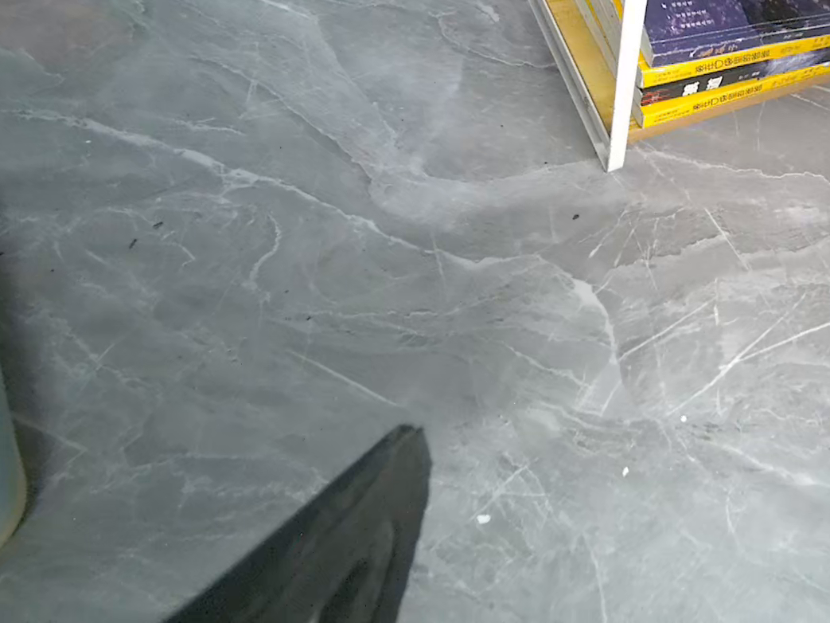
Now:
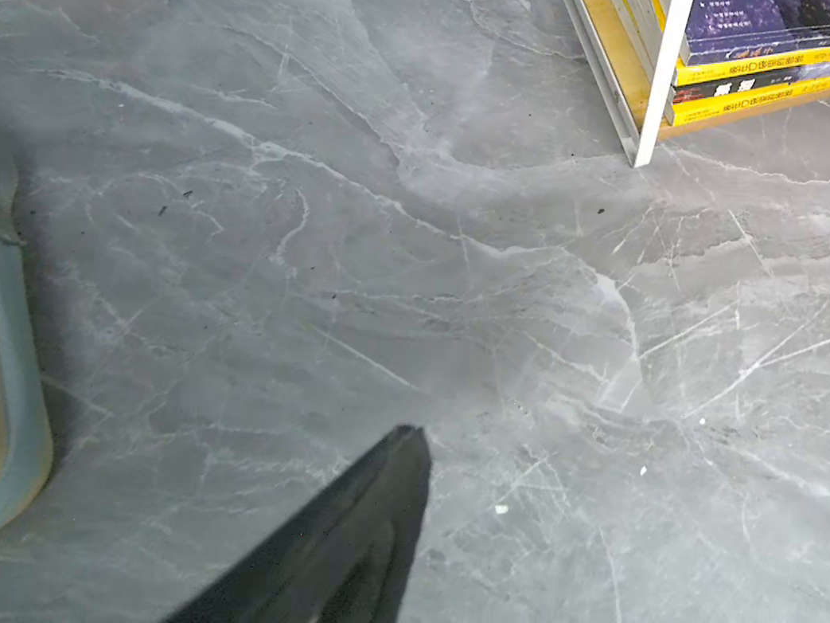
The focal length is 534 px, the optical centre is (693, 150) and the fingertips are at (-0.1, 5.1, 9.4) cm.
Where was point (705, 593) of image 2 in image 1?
[691, 588]
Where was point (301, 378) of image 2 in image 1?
[277, 401]
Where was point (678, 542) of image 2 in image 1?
[662, 539]
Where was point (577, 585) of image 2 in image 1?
[562, 589]
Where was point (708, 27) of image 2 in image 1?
[671, 28]
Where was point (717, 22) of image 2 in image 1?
[680, 22]
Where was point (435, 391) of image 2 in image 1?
[413, 405]
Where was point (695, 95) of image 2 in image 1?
[662, 96]
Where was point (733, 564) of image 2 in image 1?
[718, 558]
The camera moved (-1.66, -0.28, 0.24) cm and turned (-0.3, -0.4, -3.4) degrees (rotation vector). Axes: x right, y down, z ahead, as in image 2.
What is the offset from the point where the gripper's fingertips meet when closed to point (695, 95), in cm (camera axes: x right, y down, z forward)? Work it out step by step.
Match in image 1: (662, 96)
Lens distortion: small
Corrected for the turn = (662, 96) rotated by (0.3, 0.4, 3.4) degrees = (669, 92)
Parallax in x = 669 − 695 = -26 px
Pixels from centre = 669 − 693 = -24 px
Depth = (focal length × move right − pixels from centre × move ahead) ÷ parallax = (534 × (-1.66) − (-24) × 0.24) ÷ (-26) = (-886.44 − (-5.76)) ÷ (-26) = -880.68 ÷ (-26) = 33.9 cm
Right of the camera ≈ 0.1 cm
Down from the camera ≈ -3.3 cm
Offset = (right, down, depth) − fingertips = (0.1, -3.3, 33.9) − (-0.1, 5.1, 9.4) = (0.2, -8.4, 24.5) cm
Between the fingers? no
